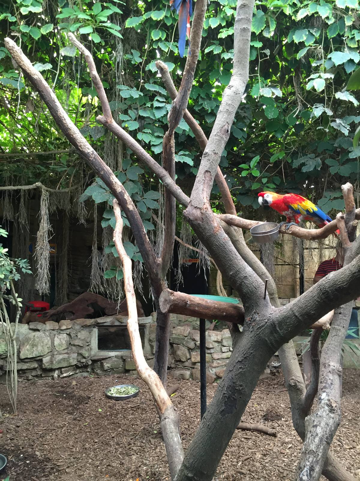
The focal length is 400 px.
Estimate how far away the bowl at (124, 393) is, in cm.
365.0
